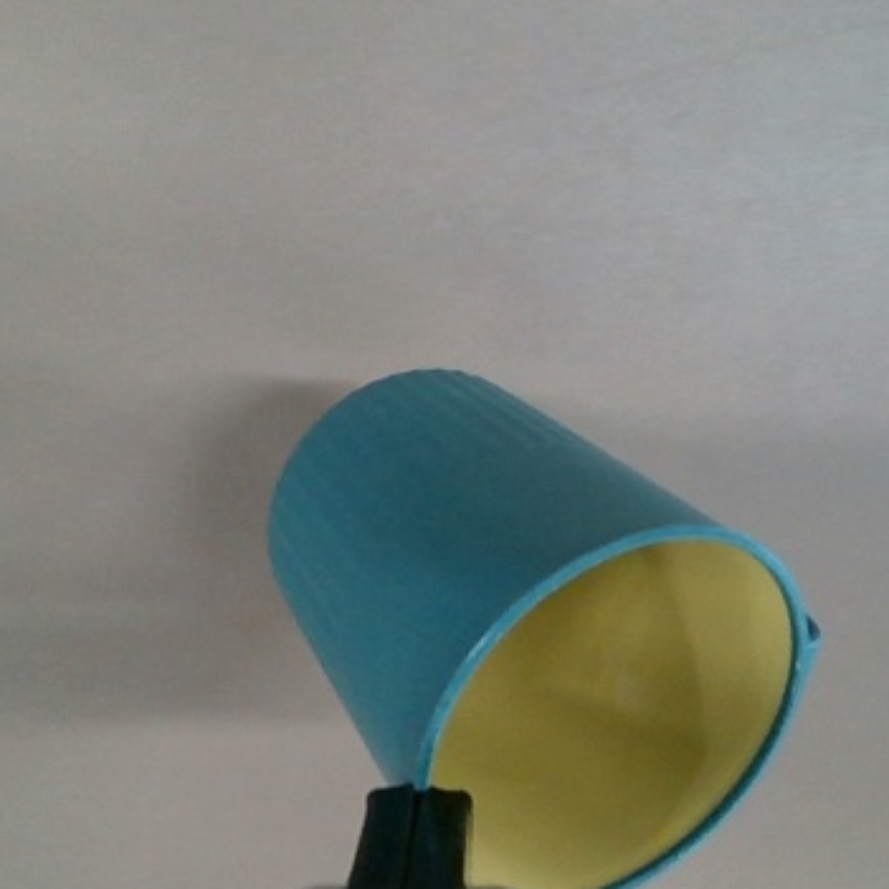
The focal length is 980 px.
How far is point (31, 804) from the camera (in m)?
0.308
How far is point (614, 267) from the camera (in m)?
0.309
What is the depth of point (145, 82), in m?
0.269
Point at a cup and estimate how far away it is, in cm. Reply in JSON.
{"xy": [540, 639], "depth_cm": 23.5}
